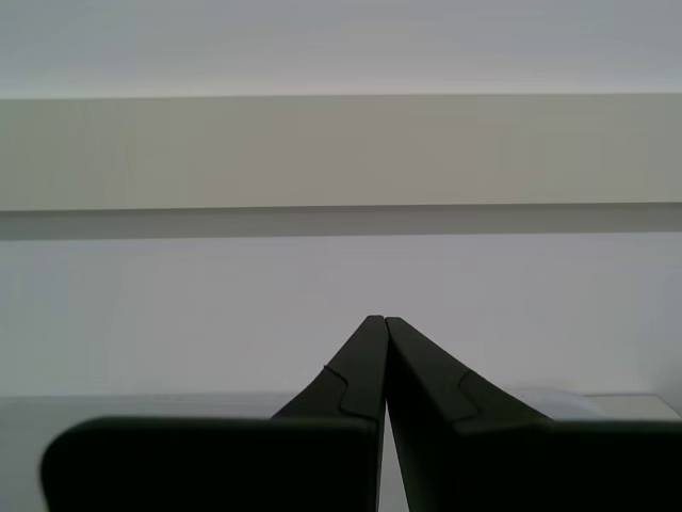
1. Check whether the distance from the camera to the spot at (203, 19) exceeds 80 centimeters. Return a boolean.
False
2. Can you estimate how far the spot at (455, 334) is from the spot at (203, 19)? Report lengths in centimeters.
45.1 centimeters
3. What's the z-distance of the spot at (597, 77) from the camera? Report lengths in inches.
15.9 inches
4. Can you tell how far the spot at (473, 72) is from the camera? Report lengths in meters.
0.403 meters
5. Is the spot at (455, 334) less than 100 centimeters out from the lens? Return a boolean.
True
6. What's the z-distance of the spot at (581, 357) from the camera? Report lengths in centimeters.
54.2 centimeters
